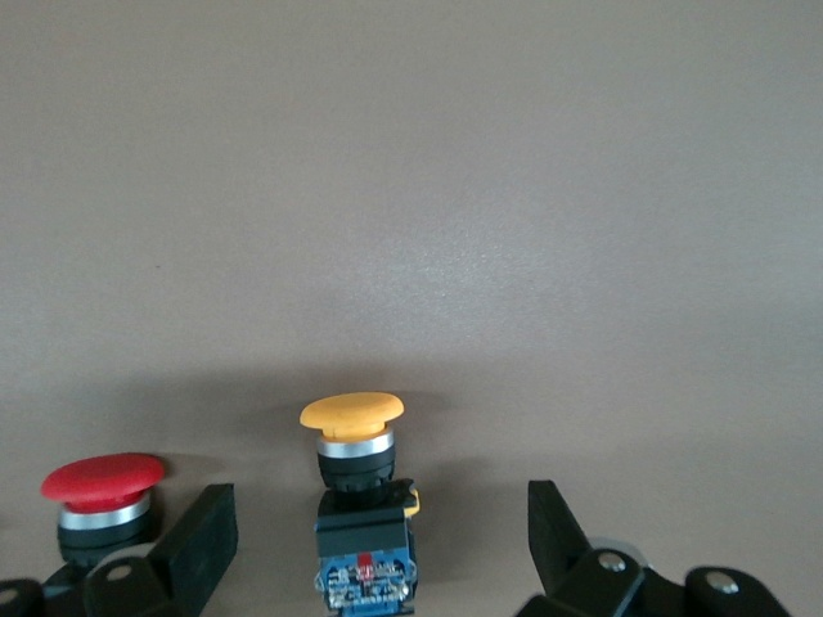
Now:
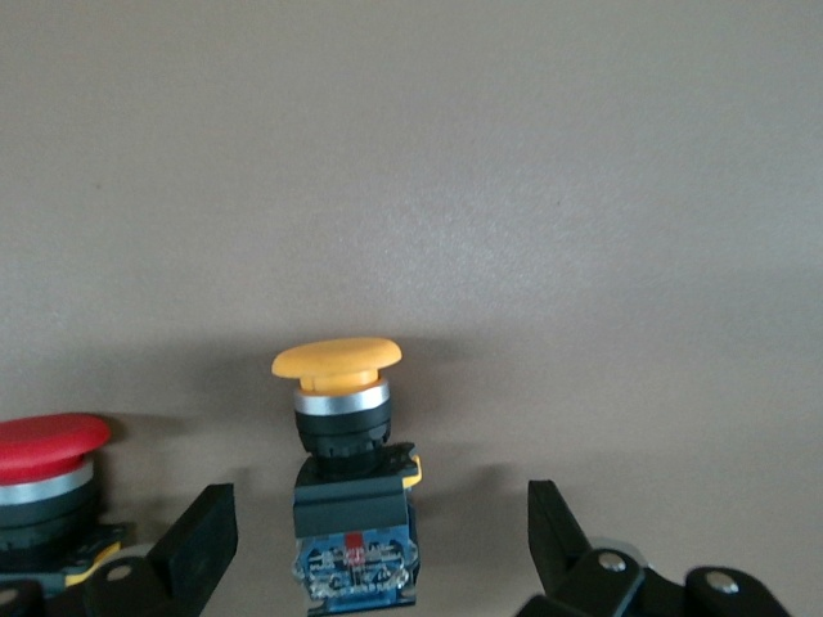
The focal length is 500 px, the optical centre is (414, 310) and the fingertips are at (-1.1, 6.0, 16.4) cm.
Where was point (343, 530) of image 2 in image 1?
[356, 551]
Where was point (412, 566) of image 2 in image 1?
[411, 581]
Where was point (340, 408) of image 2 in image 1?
[354, 452]
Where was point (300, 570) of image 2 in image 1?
[321, 584]
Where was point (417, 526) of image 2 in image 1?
[416, 548]
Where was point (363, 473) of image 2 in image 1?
[372, 505]
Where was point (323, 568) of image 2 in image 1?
[339, 583]
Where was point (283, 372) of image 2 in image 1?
[309, 423]
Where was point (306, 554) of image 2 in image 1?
[326, 571]
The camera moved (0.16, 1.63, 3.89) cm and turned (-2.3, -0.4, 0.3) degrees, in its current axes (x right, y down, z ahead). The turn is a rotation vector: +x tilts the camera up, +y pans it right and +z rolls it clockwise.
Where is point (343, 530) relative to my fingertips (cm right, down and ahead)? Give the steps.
Match in image 1: (356, 551)
Lens distortion: small
Corrected for the turn = (356, 551) rotated by (2.3, 0.4, -0.3) degrees = (362, 527)
Parallax in x = 362 - 343 = 19 px
Pixels from centre = 362 - 414 = -52 px
Depth = (focal length * move right - pixels from centre * move ahead) / parallax = (500 * 0.16 - (-52) * 3.89) / 19 = (80 - (-202.28)) / 19 = 282.28 / 19 = 14.9 cm
Right of the camera = (x - centre x) * depth / focal length = (343 - 414) * 14.9 / 500 = -2.1 cm
Down from the camera = (y - centre y) * depth / focal length = (530 - 310) * 14.9 / 500 = 6.6 cm
Offset = (right, down, depth) - fingertips = (-2.1, 6.6, 14.9) - (-1.1, 6.0, 16.4) = (-1.0, 0.6, -1.5) cm
Between the fingers? yes
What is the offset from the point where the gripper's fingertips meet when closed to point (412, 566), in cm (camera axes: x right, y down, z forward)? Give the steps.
Match in image 1: (411, 581)
Lens distortion: small
Corrected for the turn = (411, 581) rotated by (2.3, 0.4, -0.3) degrees = (416, 556)
Parallax in y = 556 - 566 = -10 px
Pixels from centre = 556 - 310 = 246 px
Depth = (focal length * move down - pixels from centre * move ahead) / parallax = (500 * 1.63 - 246 * 3.89) / (-10) = (815 - 956.94) / (-10) = -141.94 / (-10) = 14.2 cm
Right of the camera = (x - centre x) * depth / focal length = (412 - 414) * 14.2 / 500 = -0.1 cm
Down from the camera = (y - centre y) * depth / focal length = (566 - 310) * 14.2 / 500 = 7.3 cm
Offset = (right, down, depth) - fingertips = (-0.1, 7.3, 14.2) - (-1.1, 6.0, 16.4) = (1.0, 1.3, -2.2) cm
Between the fingers? maybe
